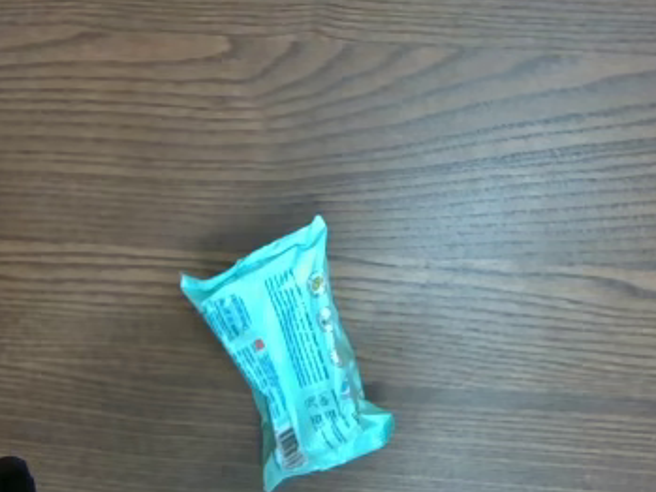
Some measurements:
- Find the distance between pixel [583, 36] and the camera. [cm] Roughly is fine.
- 35 centimetres
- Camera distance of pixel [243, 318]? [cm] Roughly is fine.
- 31 centimetres
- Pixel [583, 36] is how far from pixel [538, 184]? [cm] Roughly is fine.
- 9 centimetres
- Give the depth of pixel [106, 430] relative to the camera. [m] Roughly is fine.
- 0.35 metres
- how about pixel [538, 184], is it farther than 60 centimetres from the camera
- no
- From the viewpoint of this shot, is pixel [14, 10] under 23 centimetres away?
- no
